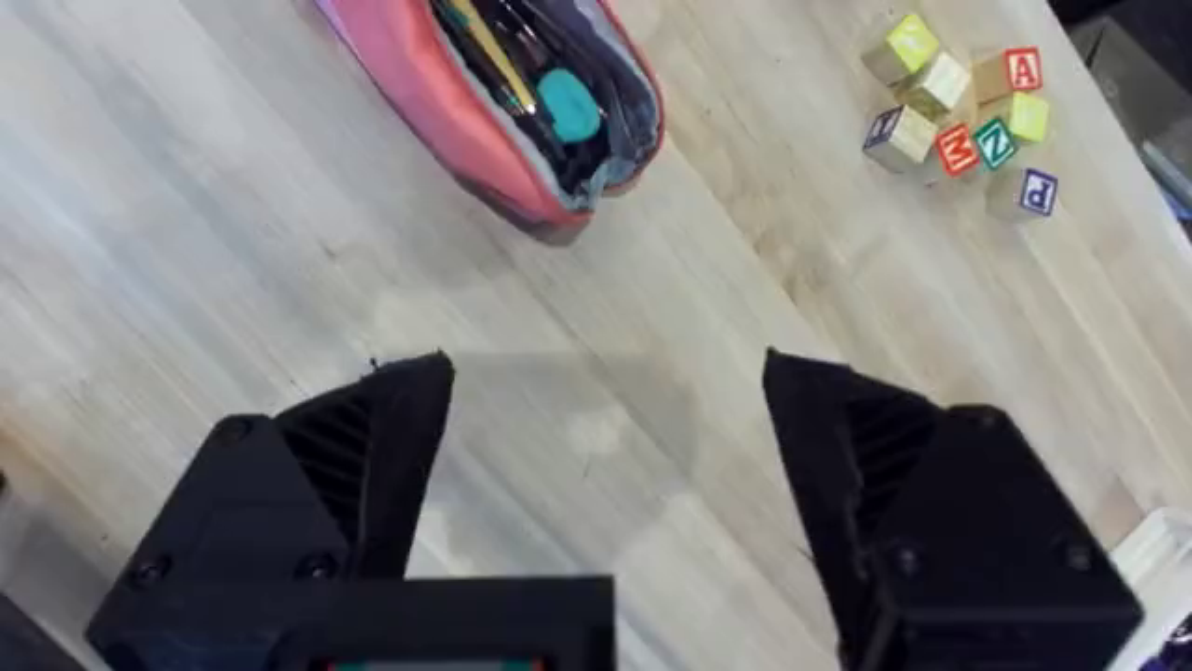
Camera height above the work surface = 42 cm.
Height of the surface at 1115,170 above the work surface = 0 cm.
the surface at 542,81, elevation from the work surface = 4 cm.
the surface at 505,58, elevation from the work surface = 4 cm.
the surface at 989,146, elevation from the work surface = 3 cm.
